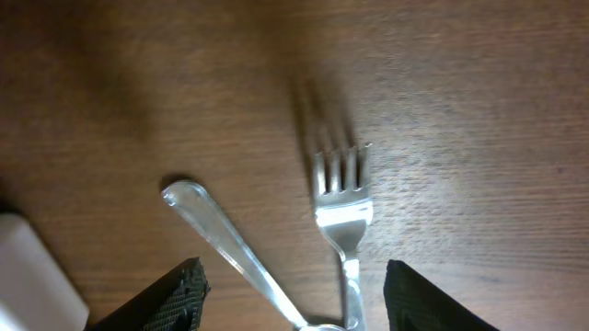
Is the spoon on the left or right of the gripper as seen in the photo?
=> Pretty sure it's left.
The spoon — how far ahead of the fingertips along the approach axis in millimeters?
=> 44 millimeters.
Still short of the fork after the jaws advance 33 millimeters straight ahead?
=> yep
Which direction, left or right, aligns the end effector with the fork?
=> It's right for the fork.
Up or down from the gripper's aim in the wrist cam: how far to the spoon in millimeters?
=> Jog 3 millimeters up.
